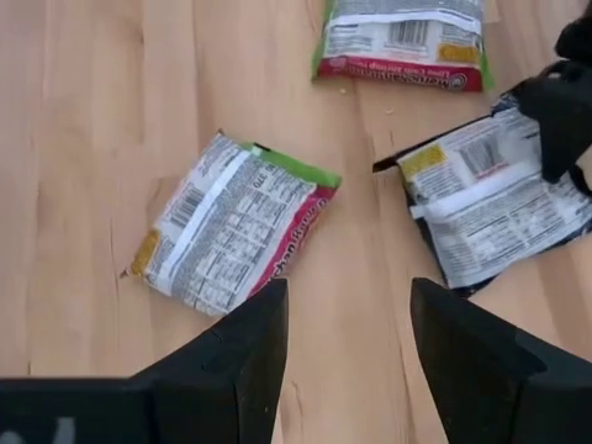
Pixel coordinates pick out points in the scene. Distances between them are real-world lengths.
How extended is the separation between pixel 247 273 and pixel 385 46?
0.208 metres

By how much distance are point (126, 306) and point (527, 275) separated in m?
0.303

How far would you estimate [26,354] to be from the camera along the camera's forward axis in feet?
1.010

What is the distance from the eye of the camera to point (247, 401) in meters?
0.065

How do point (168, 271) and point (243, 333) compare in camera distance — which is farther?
point (168, 271)

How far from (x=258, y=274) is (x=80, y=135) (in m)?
0.209

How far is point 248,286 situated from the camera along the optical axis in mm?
266

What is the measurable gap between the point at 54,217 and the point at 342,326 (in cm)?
24.7

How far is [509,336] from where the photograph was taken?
0.069 metres

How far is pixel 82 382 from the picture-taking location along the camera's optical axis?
0.036 meters

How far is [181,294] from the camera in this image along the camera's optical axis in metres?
0.274

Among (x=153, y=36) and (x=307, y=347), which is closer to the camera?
(x=307, y=347)

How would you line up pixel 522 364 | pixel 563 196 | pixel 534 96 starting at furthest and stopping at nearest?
pixel 563 196 > pixel 534 96 > pixel 522 364

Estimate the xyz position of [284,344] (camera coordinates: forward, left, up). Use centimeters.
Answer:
(9.5, 0.3, -2.9)

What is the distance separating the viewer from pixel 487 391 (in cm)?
6.7

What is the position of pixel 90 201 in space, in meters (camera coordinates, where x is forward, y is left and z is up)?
(0.334, 0.167, 0.016)

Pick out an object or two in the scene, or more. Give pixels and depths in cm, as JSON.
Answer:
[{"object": "green-red packet", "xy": [233, 222], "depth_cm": 27.9}, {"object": "desk", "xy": [61, 160], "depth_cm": 34.6}]

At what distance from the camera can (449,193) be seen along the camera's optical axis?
0.897 ft
